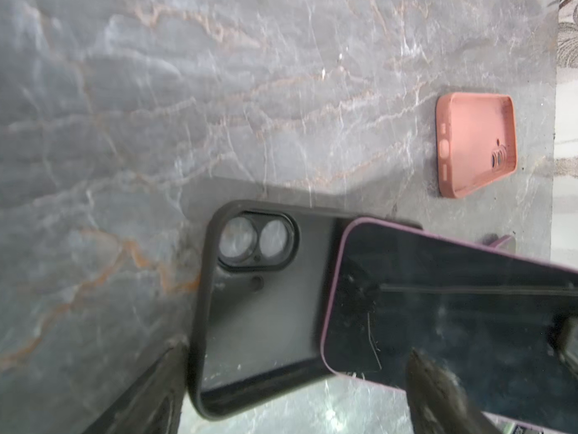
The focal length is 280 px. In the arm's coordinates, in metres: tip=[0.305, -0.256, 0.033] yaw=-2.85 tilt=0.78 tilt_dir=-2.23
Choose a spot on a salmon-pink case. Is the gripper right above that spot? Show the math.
Salmon-pink case: pixel (475, 119)
Spot straight below the gripper: (249, 331)
Offset right in the picture ≈ 0.222 m
Offset up in the picture ≈ 0.110 m
Picture right, in the arm's axes = (cos(yaw), sin(yaw)) = (cos(-2.85), sin(-2.85)) = (-0.958, -0.287)
Picture up, in the arm's axes = (-sin(yaw), cos(yaw)) = (0.287, -0.958)
Move = offset right × picture right + offset up × picture up = 0.222 × (-0.958, -0.287) + 0.110 × (0.287, -0.958) = (-0.181, -0.169) m
Target = tip + move = (0.305, -0.256) + (-0.181, -0.169) = (0.124, -0.425) m
Distance to move = √((-0.181)² + (-0.169)²) = 0.248 m
Lined up (within 0.02 m)? 0.248 ≥ 0.02, so no
